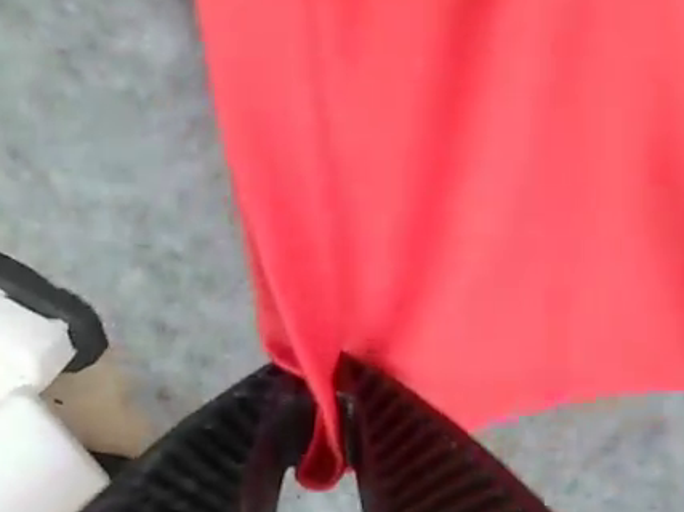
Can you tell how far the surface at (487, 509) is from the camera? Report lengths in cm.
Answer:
roughly 9.0 centimeters
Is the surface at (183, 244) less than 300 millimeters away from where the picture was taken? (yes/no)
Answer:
yes
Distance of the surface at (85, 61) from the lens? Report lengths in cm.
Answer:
roughly 13.4 centimeters
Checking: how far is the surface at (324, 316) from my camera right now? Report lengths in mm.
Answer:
roughly 129 millimeters
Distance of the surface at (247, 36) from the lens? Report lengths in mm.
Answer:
roughly 114 millimeters
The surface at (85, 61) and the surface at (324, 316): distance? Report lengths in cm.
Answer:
roughly 6.3 centimeters
